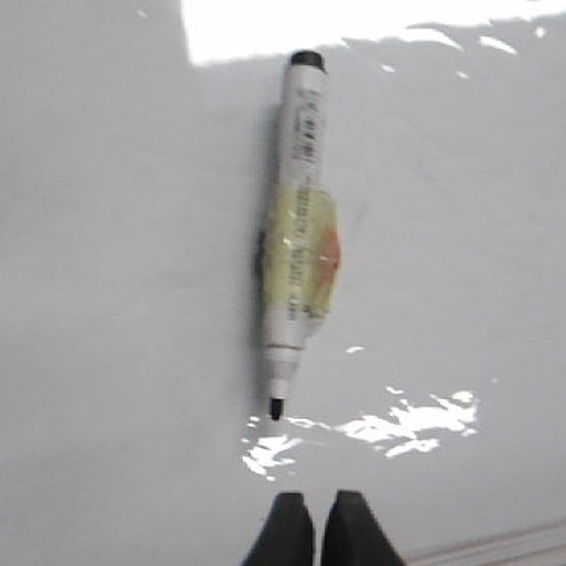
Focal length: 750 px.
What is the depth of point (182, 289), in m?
0.276
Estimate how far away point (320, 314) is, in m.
0.275
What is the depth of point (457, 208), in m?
0.297
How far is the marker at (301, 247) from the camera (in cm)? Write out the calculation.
Real size ≈ 10.8 cm
Edge pixels: (299, 360), (305, 51)
Size in pixels = √((305 − 299)² + (360 − 51)²) = 309 px
Depth = focal length × real size ÷ size in pixels = 750 × 10.8 ÷ 309 = 26.2 cm
